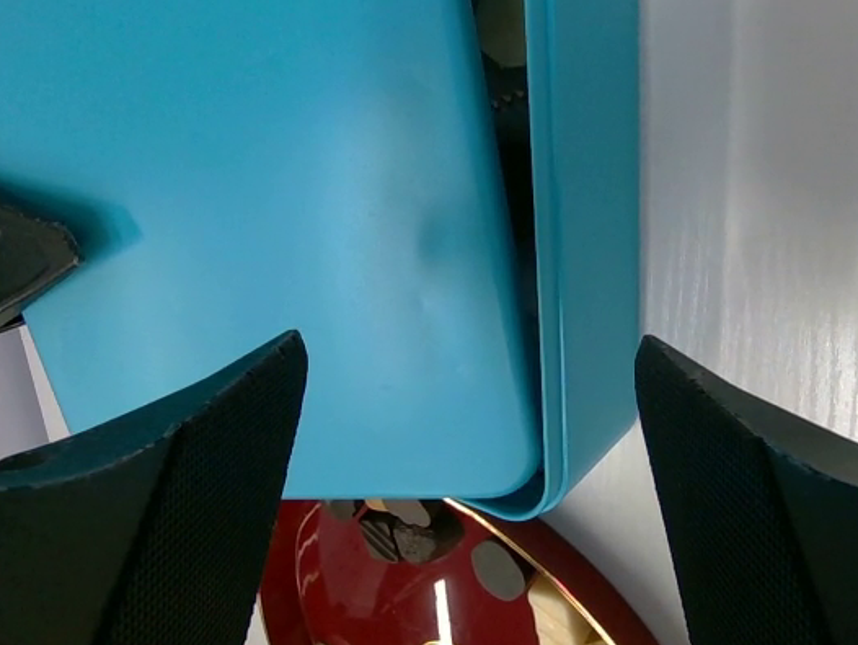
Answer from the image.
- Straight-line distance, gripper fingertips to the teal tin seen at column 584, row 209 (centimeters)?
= 6
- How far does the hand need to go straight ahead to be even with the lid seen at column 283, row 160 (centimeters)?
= 6
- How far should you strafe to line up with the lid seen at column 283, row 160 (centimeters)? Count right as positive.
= -5
